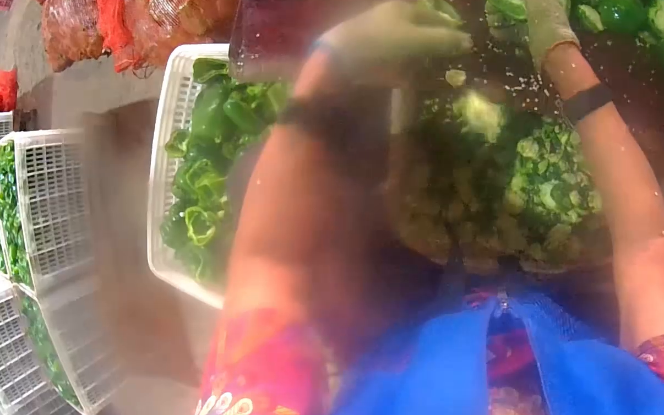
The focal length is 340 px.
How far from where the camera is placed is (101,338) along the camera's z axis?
0.945 m

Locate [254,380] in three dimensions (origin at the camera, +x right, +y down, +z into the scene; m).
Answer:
(-0.053, 0.113, 0.199)

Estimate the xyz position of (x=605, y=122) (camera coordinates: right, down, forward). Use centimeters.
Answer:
(26.1, -8.8, 23.9)

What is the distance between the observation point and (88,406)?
76.4cm

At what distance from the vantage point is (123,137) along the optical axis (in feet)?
3.284

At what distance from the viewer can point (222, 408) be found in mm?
181

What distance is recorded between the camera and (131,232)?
1.111 meters

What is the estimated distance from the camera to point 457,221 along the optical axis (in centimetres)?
55.6

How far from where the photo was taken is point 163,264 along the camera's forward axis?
2.368 ft

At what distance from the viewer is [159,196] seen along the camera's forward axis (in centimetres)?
68.2

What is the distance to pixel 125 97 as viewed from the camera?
0.961 m
